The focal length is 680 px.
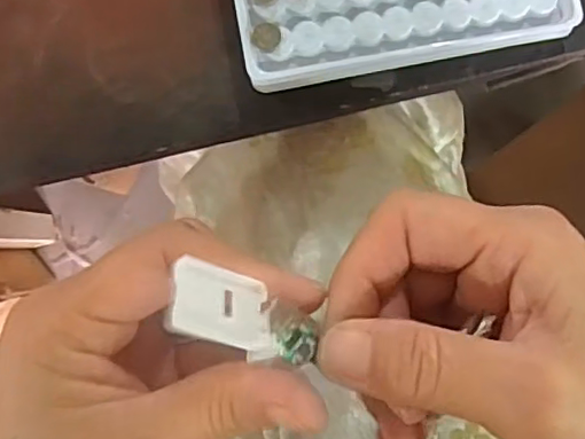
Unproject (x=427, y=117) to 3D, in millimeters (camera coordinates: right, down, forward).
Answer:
(73, -55, 356)

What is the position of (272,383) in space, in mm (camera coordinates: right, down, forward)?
(-5, 42, 181)

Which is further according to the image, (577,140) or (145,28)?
(577,140)

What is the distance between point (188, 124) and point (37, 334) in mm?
108

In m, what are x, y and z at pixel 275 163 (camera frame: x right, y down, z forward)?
(-0.007, -0.026, 0.309)

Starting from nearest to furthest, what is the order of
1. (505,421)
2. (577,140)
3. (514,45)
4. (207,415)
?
1. (505,421)
2. (207,415)
3. (514,45)
4. (577,140)

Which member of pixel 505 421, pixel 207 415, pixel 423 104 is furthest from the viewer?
pixel 423 104

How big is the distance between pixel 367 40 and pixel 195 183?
0.452ft

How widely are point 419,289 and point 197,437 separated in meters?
0.075

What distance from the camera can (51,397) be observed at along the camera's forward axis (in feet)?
0.624

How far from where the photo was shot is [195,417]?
187mm

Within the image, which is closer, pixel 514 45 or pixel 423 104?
pixel 514 45

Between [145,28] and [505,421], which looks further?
[145,28]

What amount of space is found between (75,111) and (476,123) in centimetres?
82.5

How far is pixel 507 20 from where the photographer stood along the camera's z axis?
252 mm

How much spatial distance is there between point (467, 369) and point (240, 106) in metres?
0.143

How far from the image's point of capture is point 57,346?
0.617 ft

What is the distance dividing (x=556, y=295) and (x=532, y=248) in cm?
1.4

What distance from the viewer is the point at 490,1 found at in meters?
0.250

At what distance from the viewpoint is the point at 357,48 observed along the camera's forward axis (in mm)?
254

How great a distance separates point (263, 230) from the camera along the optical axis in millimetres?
318

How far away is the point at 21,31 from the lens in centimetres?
27.1

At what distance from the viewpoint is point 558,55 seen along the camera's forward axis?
267mm
